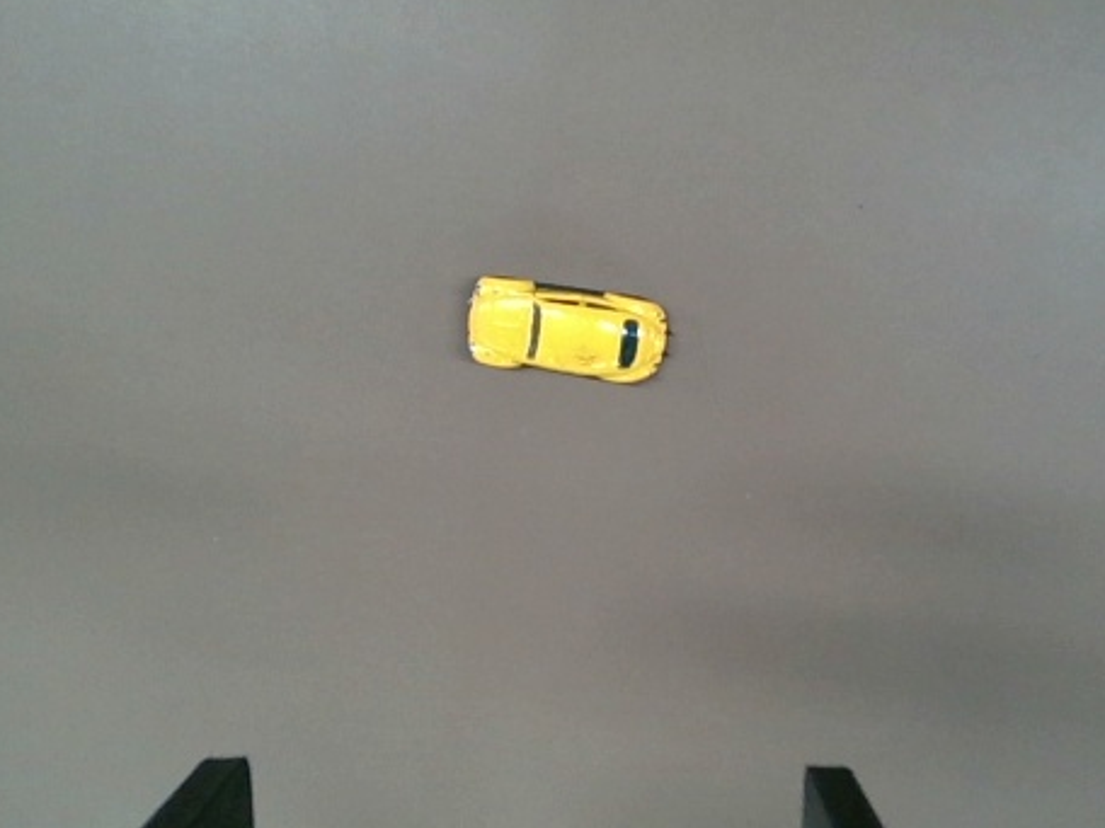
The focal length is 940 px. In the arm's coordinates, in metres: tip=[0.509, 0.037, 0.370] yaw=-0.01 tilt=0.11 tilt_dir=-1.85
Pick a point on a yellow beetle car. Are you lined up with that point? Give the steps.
Yellow beetle car: pixel (524, 325)
Spot straight below the gripper: (591, 401)
Gap right in the image ≈ -0.033 m
Gap up in the image ≈ 0.046 m
Image right, in the arm's axes = (cos(yaw), sin(yaw)) = (cos(-0.01), sin(-0.01)) = (1.000, -0.010)
Image up, in the arm's axes = (-sin(yaw), cos(yaw)) = (0.010, 1.000)
Move = gap right × image right + gap up × image up = -0.033 × (1.000, -0.010) + 0.046 × (0.010, 1.000) = (-0.033, 0.046) m
New position = tip + move = (0.509, 0.037) + (-0.033, 0.046) = (0.476, 0.083) m
Distance to move = √((-0.033)² + 0.046²) = 0.057 m
Lined up (within 0.02 m)? 0.057 ≥ 0.02, so no
